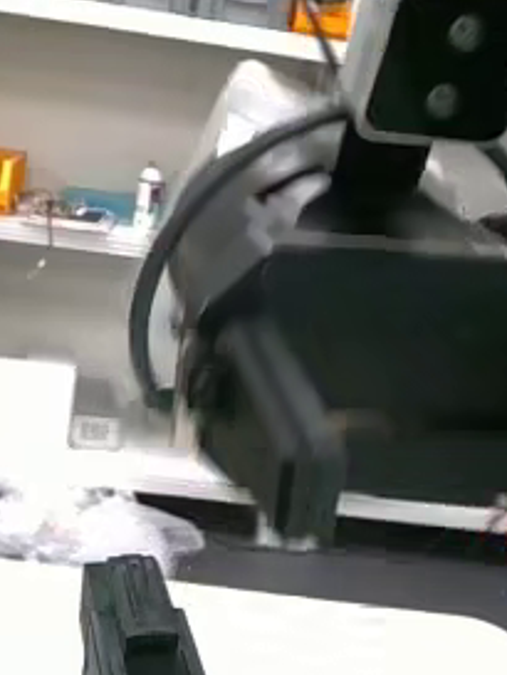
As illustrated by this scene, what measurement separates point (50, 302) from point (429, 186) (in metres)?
2.639

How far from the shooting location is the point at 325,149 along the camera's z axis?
0.302 meters

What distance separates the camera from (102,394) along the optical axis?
294.8 cm

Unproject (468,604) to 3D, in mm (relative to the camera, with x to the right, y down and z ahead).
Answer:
(572, 714, 2686)

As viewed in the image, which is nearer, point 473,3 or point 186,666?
point 186,666

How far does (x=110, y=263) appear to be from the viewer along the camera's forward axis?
2846 mm

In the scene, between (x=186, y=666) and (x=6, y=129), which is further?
(x=6, y=129)

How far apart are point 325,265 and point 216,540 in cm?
265.6

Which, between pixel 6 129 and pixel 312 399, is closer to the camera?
pixel 312 399

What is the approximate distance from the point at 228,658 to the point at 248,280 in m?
0.727

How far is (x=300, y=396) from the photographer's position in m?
0.230

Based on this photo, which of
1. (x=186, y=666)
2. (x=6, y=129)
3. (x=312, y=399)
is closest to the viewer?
(x=186, y=666)

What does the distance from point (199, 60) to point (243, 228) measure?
104.21 inches

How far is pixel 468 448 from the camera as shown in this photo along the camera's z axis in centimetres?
27.0

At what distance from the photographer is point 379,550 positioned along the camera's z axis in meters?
2.934

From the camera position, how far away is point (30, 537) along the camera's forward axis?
8.341ft

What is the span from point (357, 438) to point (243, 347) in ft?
0.144

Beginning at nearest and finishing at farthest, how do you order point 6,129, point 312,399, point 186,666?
point 186,666
point 312,399
point 6,129

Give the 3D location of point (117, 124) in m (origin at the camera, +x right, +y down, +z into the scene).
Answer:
(-0.398, -0.625, 2.800)

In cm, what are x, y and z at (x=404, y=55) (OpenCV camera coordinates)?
(3.8, -7.2, 24.6)

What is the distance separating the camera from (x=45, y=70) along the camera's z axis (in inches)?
107.63

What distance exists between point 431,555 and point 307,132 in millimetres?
2815

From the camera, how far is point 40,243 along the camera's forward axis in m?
2.545
